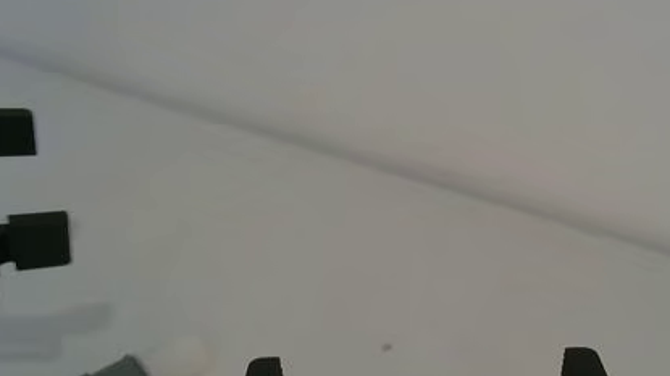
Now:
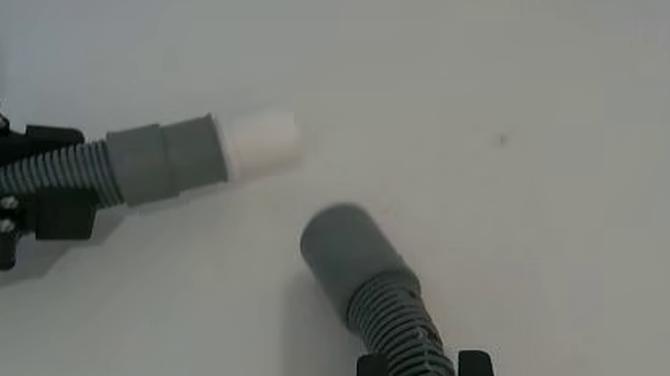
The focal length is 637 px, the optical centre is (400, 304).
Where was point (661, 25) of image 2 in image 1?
[467, 311]
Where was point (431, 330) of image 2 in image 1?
out of view
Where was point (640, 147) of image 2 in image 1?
out of view
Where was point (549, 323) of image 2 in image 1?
out of view
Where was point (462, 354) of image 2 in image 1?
out of view
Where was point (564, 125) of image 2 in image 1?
out of view
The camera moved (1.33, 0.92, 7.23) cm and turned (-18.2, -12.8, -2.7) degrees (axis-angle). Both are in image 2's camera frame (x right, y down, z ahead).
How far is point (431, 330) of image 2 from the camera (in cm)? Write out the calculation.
Match in image 1: out of view, so can't triangulate
Depth by eye ≈ 17.0 cm
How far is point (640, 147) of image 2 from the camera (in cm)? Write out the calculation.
Match in image 1: out of view, so can't triangulate
Depth by eye ≈ 21.6 cm
